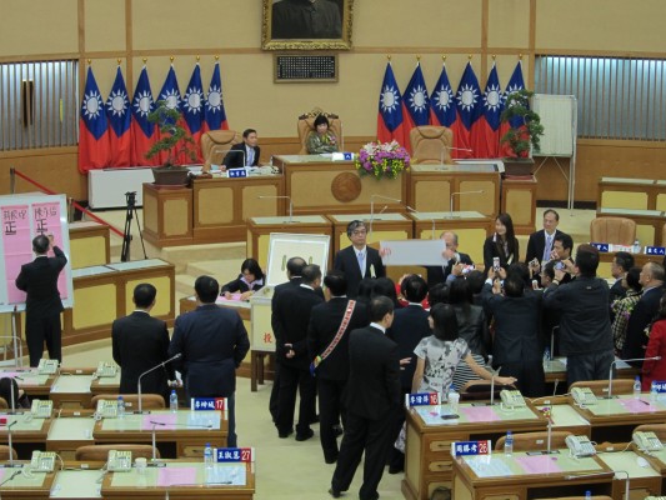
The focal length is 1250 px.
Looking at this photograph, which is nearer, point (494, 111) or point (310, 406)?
point (310, 406)

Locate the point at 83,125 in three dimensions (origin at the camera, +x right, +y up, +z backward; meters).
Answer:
(-3.56, 1.77, -17.77)

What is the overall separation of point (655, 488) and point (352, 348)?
210cm

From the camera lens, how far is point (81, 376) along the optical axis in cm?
966

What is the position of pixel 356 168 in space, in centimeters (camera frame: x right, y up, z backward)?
(30, 103, -1573)

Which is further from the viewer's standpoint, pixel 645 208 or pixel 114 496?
pixel 645 208

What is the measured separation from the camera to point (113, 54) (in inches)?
701

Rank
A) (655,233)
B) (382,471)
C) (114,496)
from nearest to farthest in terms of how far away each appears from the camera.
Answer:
(114,496)
(382,471)
(655,233)

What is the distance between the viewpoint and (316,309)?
9.01 m

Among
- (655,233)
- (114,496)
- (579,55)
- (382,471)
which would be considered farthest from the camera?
(579,55)

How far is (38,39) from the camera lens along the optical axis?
671 inches

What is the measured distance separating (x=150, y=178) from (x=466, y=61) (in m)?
5.18

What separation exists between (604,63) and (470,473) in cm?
1252

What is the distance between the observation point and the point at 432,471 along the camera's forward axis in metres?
8.28

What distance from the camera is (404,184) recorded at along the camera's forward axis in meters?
15.9

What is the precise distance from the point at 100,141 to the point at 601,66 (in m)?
7.52

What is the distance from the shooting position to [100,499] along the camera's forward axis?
698 centimetres

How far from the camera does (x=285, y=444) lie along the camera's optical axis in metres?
9.88

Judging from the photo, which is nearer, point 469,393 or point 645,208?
point 469,393

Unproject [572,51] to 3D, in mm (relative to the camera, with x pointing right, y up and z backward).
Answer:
(3613, 2982, -18732)

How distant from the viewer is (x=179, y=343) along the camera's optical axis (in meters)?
8.76

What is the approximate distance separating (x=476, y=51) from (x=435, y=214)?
18.4 feet

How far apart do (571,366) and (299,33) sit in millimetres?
10074
